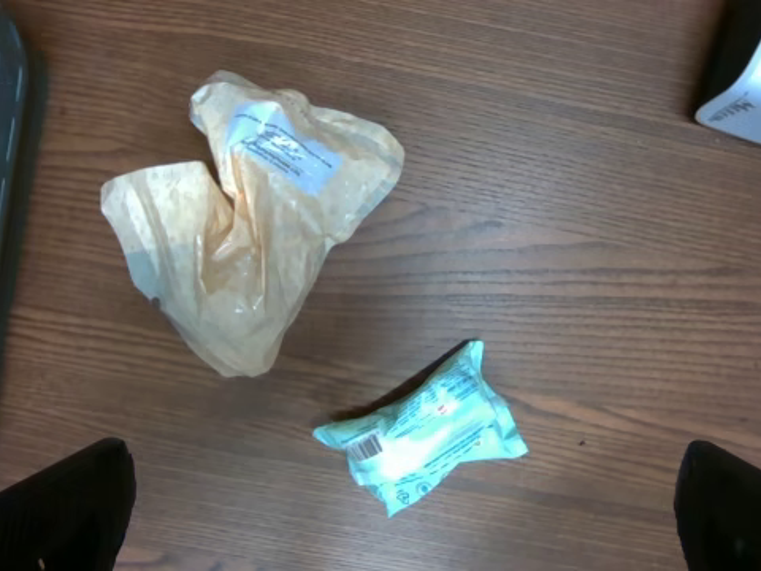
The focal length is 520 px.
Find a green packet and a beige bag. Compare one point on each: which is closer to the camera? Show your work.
Green packet: pixel (447, 427), depth: about 34.0 cm
Beige bag: pixel (225, 246), depth: about 30.7 cm
Depths: 30.7 < 34.0
Closer to the camera: beige bag
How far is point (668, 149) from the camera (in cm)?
37.9
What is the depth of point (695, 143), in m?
0.38
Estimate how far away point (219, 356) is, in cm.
34.2
